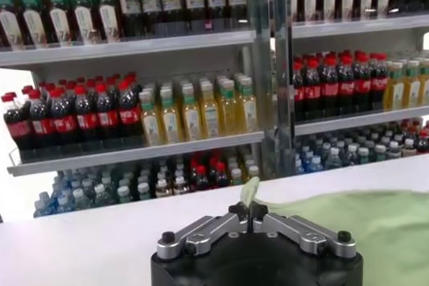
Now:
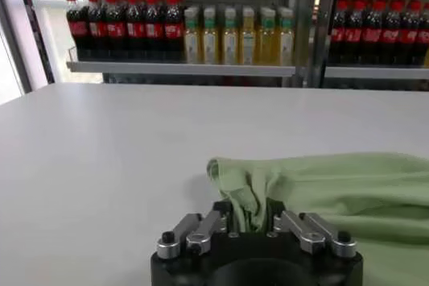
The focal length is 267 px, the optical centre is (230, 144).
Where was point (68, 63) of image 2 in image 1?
[9, 168]
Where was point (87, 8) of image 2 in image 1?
[28, 106]
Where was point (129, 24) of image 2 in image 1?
[79, 116]
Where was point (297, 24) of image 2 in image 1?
[256, 89]
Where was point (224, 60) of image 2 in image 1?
[188, 136]
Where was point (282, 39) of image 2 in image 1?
[246, 107]
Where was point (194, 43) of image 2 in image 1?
[154, 124]
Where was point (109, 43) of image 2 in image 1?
[57, 138]
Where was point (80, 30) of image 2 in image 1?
[22, 130]
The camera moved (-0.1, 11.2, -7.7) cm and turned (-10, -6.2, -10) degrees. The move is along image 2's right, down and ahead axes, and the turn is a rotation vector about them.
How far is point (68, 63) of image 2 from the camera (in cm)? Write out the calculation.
Match in image 1: (9, 168)
Lens distortion: small
Without the rotation = (9, 168) rotated by (10, 6.2, 10) degrees = (55, 88)
Shift in y = 88 − 63 = 25 px
Pixels from centre = 88 − 144 = -56 px
Depth = (focal length × move down − pixels from centre × move ahead) / shift = (267 × 11.2 − (-56) × (-7.7)) / 25 = (2990.4 − 431.2) / 25 = 2559.2 / 25 = 102.4 cm
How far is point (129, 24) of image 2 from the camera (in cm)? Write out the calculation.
Match in image 1: (79, 116)
Lens distortion: small
Without the rotation = (79, 116) rotated by (10, 6.2, 10) degrees = (121, 47)
Shift in y = 47 − 24 = 23 px
Pixels from centre = 47 − 144 = -97 px
Depth = (focal length × move down − pixels from centre × move ahead) / shift = (267 × 11.2 − (-97) × (-7.7)) / 23 = (2990.4 − 746.9) / 23 = 2243.5 / 23 = 97.5 cm
